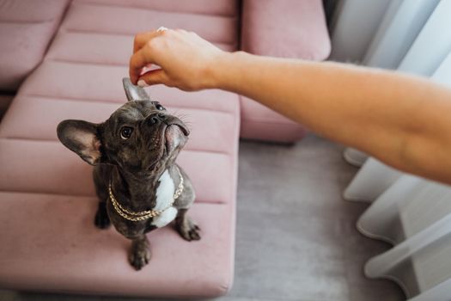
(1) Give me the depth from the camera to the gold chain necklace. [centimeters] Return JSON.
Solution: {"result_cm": 84.6}
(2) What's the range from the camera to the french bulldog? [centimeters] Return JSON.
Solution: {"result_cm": 75.5}
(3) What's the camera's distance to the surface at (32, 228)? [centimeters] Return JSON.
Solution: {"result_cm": 93.5}
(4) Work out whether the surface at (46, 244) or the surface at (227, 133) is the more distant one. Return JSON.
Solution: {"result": "surface at (227, 133)"}
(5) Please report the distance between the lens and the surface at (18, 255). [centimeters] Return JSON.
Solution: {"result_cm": 90.2}
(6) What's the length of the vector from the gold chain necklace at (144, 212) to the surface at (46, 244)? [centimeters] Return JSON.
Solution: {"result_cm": 24.4}
